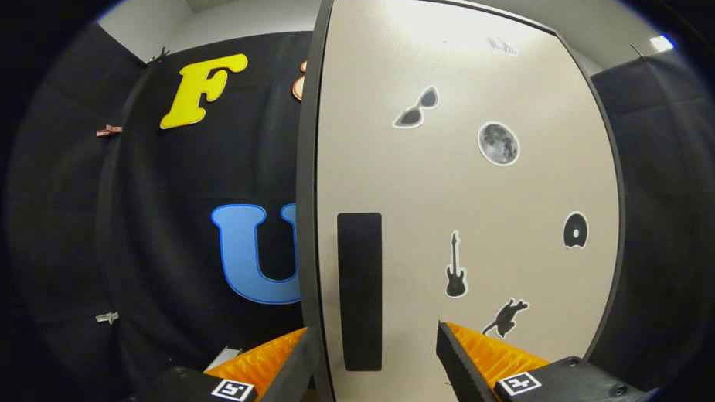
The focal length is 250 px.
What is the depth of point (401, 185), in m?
0.209
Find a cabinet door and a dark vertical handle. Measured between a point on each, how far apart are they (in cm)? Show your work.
Cabinet door: at (461, 241), depth ≈ 21.1 cm
Dark vertical handle: at (359, 291), depth ≈ 20.5 cm
Gap across the image ≈ 10.0 cm
Depth gap = 21.1 - 20.5 = 0.6 cm
Total distance = √(gap across the image² + depth gap²) = √(10.0² + 0.6²) = 10.0 cm
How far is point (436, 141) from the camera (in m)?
0.211
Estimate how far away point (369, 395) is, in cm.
20.7
